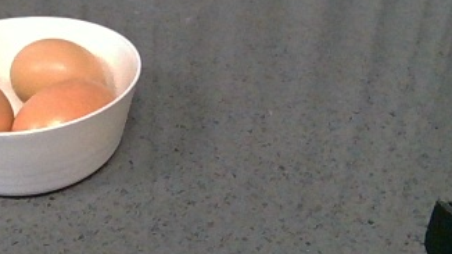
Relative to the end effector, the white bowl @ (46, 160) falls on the left.
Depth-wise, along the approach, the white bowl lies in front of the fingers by 12 cm.
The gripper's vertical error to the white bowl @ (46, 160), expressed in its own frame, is 8 cm down.
